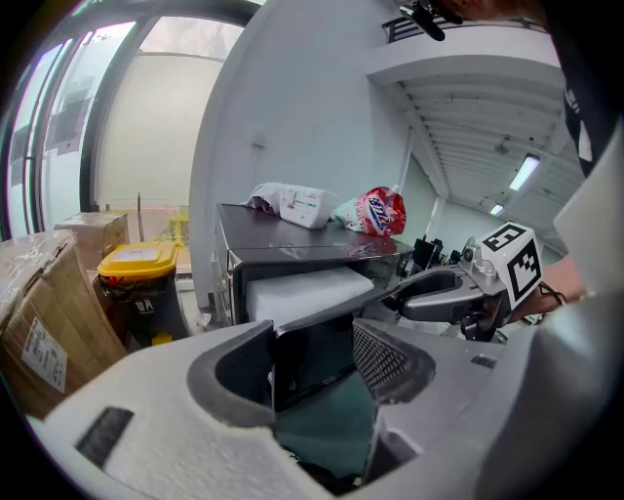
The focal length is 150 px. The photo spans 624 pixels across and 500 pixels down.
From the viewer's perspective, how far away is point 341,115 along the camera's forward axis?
40.05 inches

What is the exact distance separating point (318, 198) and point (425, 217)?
4.991 m

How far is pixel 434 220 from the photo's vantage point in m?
4.290

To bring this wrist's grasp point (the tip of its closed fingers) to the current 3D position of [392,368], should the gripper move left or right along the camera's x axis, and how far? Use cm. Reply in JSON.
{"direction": "right", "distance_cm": 3.1}

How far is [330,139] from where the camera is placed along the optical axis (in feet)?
3.470

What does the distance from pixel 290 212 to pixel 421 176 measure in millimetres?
3829

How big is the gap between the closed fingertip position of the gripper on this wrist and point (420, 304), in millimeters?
124

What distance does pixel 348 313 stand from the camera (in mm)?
103

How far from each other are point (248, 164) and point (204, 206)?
1.240ft

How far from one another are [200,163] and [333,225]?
82.4cm

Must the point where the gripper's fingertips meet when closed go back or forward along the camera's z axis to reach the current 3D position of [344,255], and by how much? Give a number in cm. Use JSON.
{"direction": "forward", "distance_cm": 10.2}

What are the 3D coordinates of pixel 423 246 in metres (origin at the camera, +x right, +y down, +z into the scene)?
(2.286, -0.049, 2.564)

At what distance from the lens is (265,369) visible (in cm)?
7.7

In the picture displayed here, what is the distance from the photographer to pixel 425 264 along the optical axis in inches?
95.80

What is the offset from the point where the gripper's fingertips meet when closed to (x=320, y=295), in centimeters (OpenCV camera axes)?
(0.1, -0.9, 2.8)

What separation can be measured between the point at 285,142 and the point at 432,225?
565.5 cm

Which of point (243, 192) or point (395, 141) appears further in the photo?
point (395, 141)

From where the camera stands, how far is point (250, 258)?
0.149 metres

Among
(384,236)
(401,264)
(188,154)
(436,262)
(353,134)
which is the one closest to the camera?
(401,264)

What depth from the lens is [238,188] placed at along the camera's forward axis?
2.768ft

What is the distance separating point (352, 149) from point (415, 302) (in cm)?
150.6

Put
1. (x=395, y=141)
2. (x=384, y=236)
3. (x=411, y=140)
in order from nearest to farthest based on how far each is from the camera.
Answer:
(x=384, y=236) < (x=395, y=141) < (x=411, y=140)

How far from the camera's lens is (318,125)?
95.4 centimetres

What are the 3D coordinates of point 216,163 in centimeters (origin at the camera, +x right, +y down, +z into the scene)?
(-56.1, -50.9, 71.3)

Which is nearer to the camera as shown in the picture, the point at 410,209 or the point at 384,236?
the point at 384,236

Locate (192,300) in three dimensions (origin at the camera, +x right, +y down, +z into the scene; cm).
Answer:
(-95.0, 41.1, 95.2)
